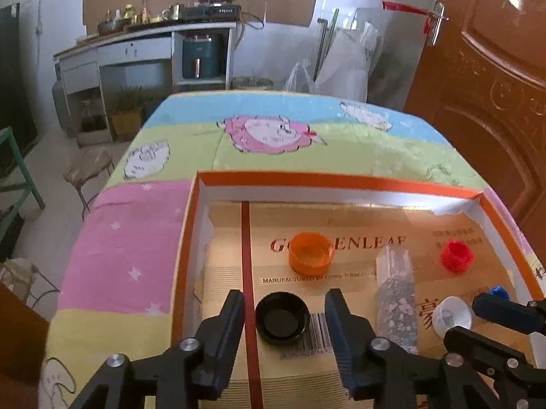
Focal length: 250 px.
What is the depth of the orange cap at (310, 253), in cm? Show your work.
True size ≈ 3.0 cm
Edge pixels: (288, 250), (333, 257)
Apparent size = √((333 - 288)² + (257 - 250)²) = 46 px
Distance = focal length · true size / apparent size = 250 · 3.0 / 46 = 16.3 cm
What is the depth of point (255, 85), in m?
1.49
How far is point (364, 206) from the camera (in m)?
0.22
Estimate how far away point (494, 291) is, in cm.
15.4
